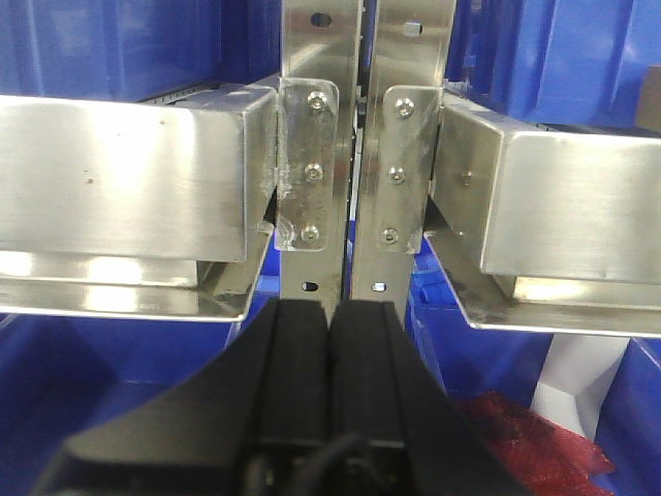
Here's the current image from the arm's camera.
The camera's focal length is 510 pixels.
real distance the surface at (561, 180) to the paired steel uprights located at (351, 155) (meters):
0.175
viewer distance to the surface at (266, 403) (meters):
0.080
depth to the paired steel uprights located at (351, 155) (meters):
0.374
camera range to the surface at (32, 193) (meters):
0.212
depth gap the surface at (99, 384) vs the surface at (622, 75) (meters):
0.487
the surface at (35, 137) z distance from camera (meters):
0.204
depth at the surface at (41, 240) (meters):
0.219
